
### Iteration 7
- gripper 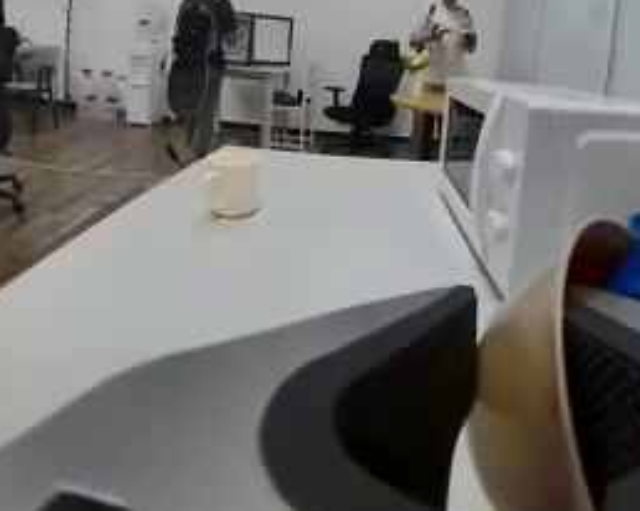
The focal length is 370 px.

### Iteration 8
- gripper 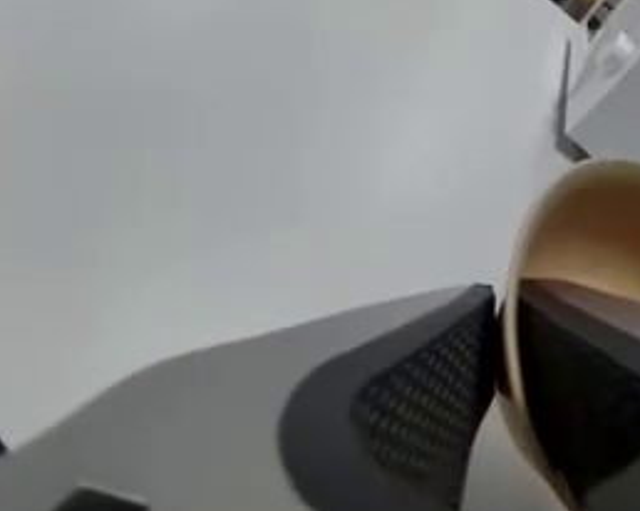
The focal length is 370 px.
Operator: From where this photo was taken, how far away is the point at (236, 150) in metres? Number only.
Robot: 0.18
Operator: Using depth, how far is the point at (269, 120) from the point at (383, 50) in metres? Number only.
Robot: 0.12
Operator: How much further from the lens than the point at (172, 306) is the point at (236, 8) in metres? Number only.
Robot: 0.08
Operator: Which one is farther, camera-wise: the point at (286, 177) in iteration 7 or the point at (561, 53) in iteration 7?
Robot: point at (561, 53) in iteration 7
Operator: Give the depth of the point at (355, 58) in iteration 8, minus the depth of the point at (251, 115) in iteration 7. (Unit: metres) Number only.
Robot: -3.24
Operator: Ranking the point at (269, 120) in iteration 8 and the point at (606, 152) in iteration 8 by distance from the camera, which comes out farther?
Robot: point at (606, 152) in iteration 8
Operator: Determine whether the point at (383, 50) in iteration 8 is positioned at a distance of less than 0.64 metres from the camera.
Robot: yes
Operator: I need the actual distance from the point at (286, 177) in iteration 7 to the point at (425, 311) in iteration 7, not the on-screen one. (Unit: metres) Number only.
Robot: 0.77
